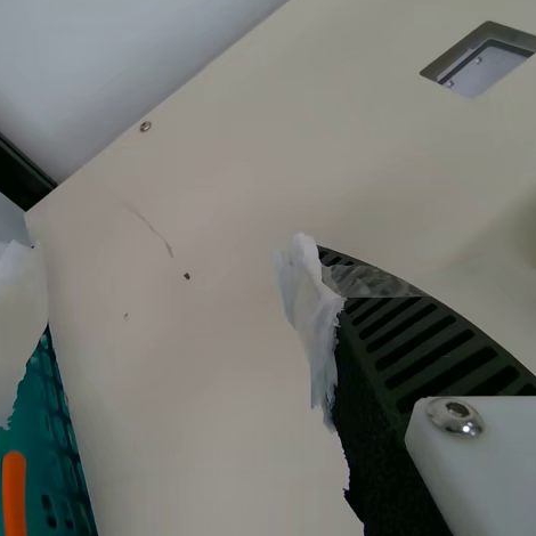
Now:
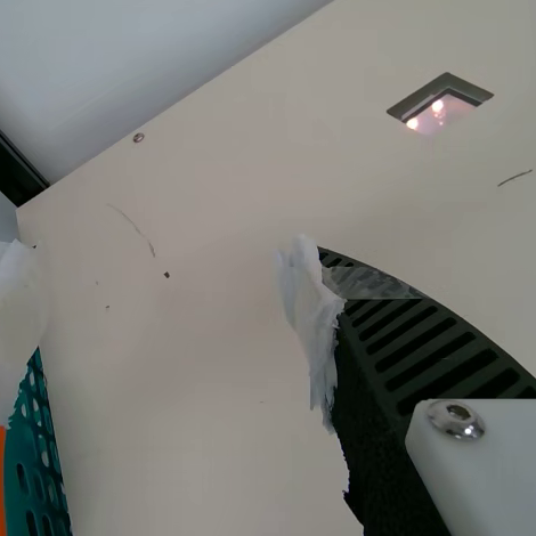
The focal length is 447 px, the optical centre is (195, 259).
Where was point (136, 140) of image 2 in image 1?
[143, 130]
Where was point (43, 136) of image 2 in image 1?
[46, 133]
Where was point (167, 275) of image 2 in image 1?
[187, 277]
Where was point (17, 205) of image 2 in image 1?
[25, 210]
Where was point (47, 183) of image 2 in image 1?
[54, 183]
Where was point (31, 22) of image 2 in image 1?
[20, 12]
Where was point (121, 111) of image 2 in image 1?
[125, 99]
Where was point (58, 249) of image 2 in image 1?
[70, 253]
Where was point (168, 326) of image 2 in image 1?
[192, 332]
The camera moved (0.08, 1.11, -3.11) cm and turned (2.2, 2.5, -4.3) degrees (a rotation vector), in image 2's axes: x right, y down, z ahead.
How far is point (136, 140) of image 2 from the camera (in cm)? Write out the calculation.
In image 1: (143, 130)
Lens distortion: small
Corrected for the turn = (143, 130) rotated by (-2.2, -2.5, 4.3) degrees = (133, 143)
Shift in x = 133 - 136 = -3 px, too small to triangulate
Depth by eye ≈ 51.3 cm
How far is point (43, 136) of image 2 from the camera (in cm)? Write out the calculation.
In image 1: (46, 133)
Lens distortion: small
Corrected for the turn = (46, 133) rotated by (-2.2, -2.5, 4.3) degrees = (35, 138)
Shift in x = 35 - 43 = -8 px, too small to triangulate
Depth by eye ≈ 54.4 cm
